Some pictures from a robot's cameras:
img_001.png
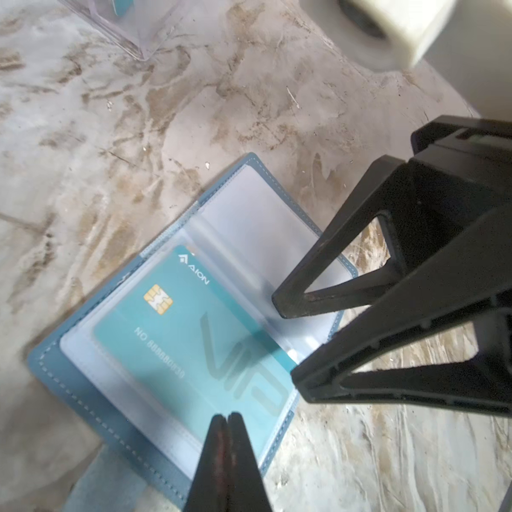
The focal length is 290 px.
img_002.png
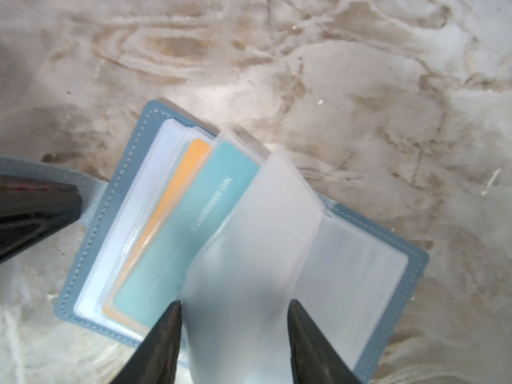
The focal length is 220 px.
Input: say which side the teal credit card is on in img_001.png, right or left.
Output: Left.
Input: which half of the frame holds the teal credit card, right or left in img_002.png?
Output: Left.
